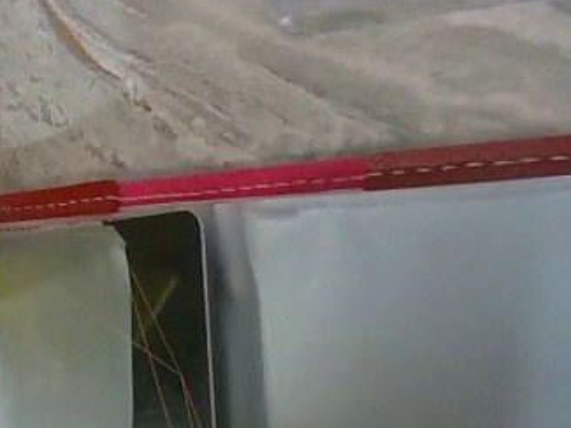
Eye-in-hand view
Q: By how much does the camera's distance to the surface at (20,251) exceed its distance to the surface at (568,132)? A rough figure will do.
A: 4 centimetres
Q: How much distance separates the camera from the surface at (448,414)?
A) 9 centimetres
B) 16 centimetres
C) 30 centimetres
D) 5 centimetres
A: A)
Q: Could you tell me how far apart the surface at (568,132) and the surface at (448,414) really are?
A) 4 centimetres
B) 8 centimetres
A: A)
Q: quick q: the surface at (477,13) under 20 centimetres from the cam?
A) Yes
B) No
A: A)
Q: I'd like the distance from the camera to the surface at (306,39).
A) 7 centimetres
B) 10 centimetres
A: B)
